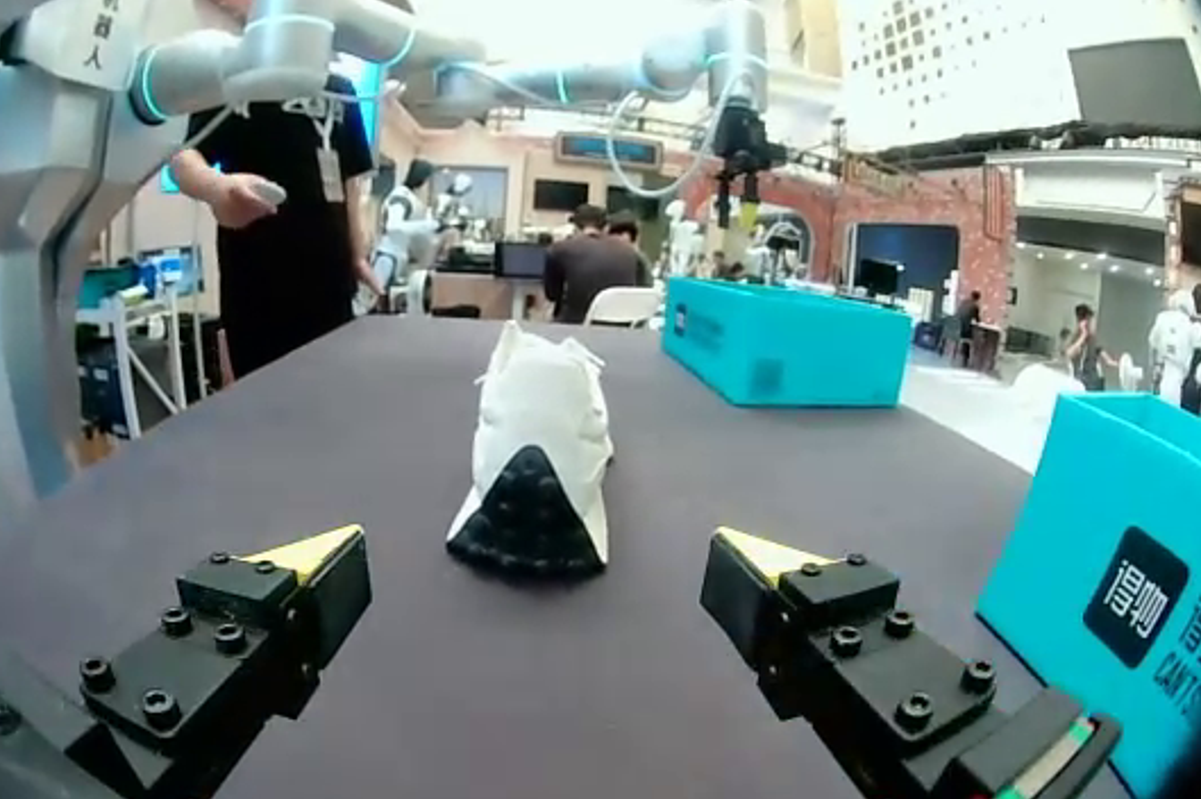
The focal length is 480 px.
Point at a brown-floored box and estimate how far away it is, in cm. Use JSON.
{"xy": [791, 352], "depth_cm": 55.0}
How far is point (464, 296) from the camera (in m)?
2.78
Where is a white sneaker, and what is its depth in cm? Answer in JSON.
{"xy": [534, 452], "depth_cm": 22.4}
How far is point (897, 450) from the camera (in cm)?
42.4
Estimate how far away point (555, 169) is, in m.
6.72
